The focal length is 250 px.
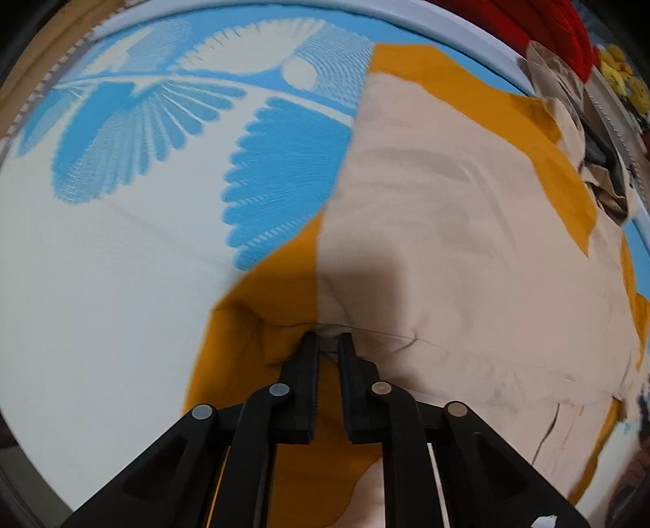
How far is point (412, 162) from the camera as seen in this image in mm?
126

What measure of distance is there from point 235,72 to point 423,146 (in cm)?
16.8

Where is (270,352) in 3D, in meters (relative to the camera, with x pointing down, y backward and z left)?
(0.038, -0.116, 0.026)

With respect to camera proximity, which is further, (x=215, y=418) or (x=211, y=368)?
(x=211, y=368)

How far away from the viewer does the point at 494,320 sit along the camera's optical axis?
4.85 inches

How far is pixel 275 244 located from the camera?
133 mm

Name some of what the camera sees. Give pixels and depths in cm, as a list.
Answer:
- sheet (122,227): 12.5 cm

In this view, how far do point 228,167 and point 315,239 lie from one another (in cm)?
7.5

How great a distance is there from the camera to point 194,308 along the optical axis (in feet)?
0.41

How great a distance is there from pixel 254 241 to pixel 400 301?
0.08 metres

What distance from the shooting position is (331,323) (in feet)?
0.40

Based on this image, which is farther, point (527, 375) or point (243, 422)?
point (527, 375)

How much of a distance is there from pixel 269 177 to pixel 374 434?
0.458 feet

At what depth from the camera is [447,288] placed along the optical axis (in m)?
0.12

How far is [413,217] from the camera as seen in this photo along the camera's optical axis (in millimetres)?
125

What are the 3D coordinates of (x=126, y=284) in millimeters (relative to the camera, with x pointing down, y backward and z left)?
(5, -121, 124)

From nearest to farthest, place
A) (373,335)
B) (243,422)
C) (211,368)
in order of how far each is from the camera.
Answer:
1. (243,422)
2. (211,368)
3. (373,335)

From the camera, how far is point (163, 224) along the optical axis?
0.422 feet
